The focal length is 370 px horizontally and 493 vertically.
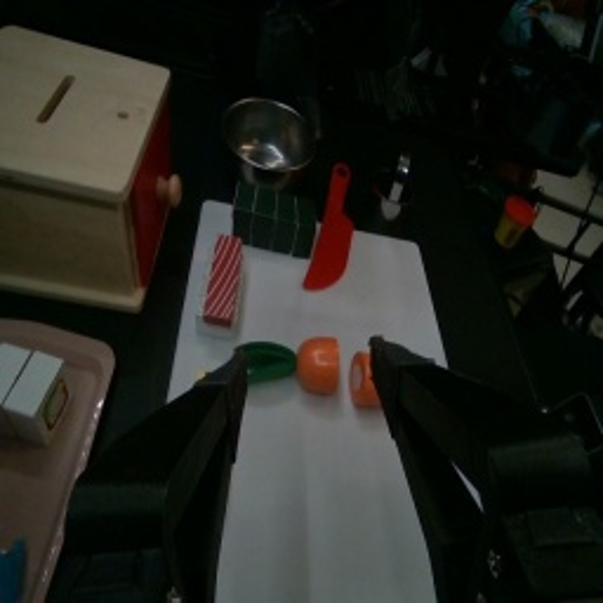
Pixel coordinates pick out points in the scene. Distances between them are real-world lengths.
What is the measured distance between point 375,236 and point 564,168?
42.9cm

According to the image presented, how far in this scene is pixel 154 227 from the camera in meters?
0.331

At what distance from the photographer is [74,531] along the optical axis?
68mm

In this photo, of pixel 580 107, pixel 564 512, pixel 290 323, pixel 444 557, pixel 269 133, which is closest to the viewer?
pixel 564 512

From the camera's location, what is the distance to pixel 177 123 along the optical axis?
0.463 meters

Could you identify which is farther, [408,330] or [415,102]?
[415,102]

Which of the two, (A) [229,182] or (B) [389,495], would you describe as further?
(A) [229,182]

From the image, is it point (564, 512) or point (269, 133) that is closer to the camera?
point (564, 512)

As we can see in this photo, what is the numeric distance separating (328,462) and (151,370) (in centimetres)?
15.6

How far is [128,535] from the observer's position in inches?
2.70

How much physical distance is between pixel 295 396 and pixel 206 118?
0.313 m

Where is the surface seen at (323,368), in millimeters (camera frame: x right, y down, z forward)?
(18, 40, 306)

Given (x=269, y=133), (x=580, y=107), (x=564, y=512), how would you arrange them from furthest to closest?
(x=580, y=107) → (x=269, y=133) → (x=564, y=512)

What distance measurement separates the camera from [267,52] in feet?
1.715

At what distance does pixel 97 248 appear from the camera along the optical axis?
0.937 feet

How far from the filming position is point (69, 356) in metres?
0.288

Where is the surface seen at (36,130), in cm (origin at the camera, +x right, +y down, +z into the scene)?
(-18.6, -9.1, 25.5)

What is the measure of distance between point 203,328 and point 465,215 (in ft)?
1.237

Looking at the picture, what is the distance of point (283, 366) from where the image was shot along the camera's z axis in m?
0.313

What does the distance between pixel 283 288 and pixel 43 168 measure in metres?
0.209

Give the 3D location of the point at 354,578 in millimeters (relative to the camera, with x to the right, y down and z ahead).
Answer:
(38, 148, 264)

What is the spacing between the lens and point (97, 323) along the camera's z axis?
12.30 inches

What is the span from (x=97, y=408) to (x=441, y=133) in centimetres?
56.3
